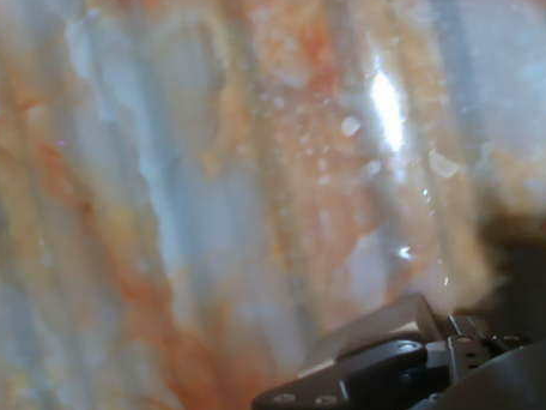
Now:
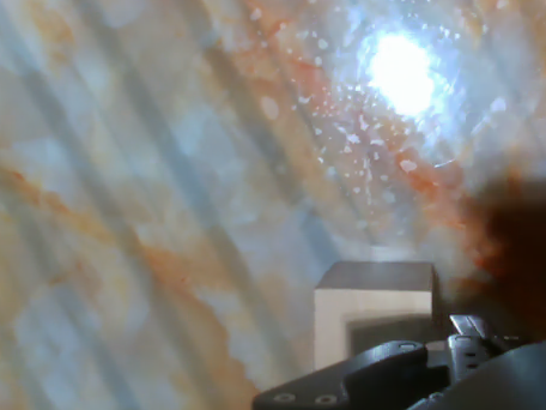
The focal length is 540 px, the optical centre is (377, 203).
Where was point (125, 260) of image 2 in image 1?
out of view
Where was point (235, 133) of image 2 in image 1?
out of view
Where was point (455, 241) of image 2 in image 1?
[150, 360]
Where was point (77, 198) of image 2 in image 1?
out of view
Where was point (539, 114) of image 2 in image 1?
[254, 260]
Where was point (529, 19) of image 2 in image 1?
[263, 168]
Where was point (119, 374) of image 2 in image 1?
out of view
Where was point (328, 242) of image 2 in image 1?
[30, 325]
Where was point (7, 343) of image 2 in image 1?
out of view
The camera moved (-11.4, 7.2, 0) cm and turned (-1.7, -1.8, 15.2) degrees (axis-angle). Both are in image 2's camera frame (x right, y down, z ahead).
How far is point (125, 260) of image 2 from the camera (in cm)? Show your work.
Same point in image 1: out of view, so can't triangulate
Estimated depth ≈ 28.0 cm
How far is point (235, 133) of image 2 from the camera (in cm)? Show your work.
Same point in image 1: out of view, so can't triangulate
Estimated depth ≈ 26.5 cm
